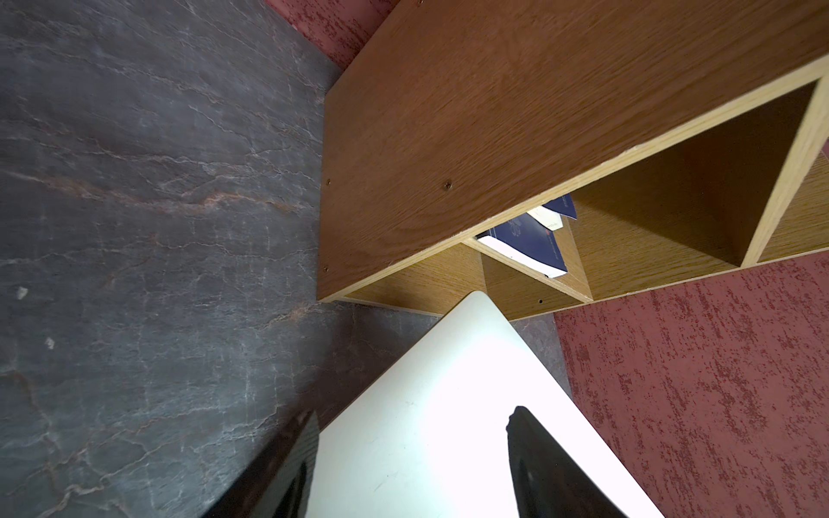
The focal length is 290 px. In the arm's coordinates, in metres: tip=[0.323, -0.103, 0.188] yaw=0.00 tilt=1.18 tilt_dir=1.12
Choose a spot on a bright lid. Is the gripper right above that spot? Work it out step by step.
Bright lid: pixel (426, 403)
Where the gripper would land: (224, 428)
Error right in the picture: about 0.078 m
Error up in the picture: about 0.012 m
Picture right, in the arm's axes = (cos(yaw), sin(yaw)) = (cos(0.00), sin(0.00)) = (1.000, 0.000)
Picture up, in the arm's axes = (-sin(yaw), cos(yaw)) = (0.000, 1.000)
Move = error right * picture right + error up * picture up = 0.078 * (1.000, 0.000) + 0.012 * (0.000, 1.000) = (0.078, 0.012) m
Target = tip + move = (0.323, -0.103) + (0.078, 0.012) = (0.401, -0.091) m
Distance to move = sqrt(0.078^2 + 0.012^2) = 0.079 m
Lined up (within 0.02 m)? 0.079 >= 0.02, so no
